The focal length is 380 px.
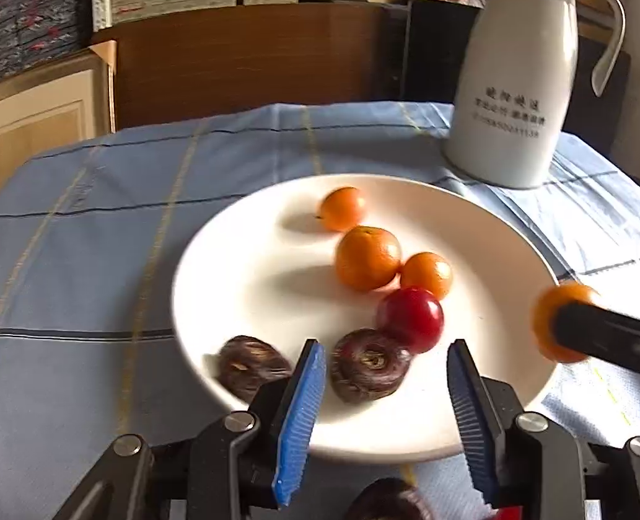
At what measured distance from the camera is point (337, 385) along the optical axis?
0.19m

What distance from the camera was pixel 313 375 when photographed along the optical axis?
108 mm

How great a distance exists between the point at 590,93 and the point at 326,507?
4.903 feet

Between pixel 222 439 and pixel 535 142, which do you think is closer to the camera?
pixel 222 439

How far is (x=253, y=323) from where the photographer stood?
24.6 cm

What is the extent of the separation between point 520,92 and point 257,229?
1.001 ft

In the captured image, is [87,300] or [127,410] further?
[87,300]

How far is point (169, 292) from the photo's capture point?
10.80 inches

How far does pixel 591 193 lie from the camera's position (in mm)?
402

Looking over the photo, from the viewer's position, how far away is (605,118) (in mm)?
1094

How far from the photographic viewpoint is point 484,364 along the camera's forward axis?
0.22m

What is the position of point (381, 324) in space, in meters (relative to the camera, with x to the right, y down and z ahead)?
(0.035, 0.037, 0.214)

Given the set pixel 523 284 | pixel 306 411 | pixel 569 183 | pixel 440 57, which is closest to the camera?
pixel 306 411

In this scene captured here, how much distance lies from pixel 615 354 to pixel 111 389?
0.27 m

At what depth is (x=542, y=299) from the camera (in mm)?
135

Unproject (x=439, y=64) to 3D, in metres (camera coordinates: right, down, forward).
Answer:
(0.342, -0.594, 1.005)

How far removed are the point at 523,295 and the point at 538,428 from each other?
0.20 meters

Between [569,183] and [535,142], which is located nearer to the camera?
[535,142]

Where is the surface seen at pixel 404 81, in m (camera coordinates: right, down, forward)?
(0.237, -0.538, 1.037)

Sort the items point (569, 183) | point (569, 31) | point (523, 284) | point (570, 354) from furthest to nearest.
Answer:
point (569, 183)
point (569, 31)
point (523, 284)
point (570, 354)

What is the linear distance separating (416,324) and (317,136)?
35.7 cm

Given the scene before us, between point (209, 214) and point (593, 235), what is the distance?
40.0 cm

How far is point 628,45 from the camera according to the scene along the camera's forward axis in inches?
38.62
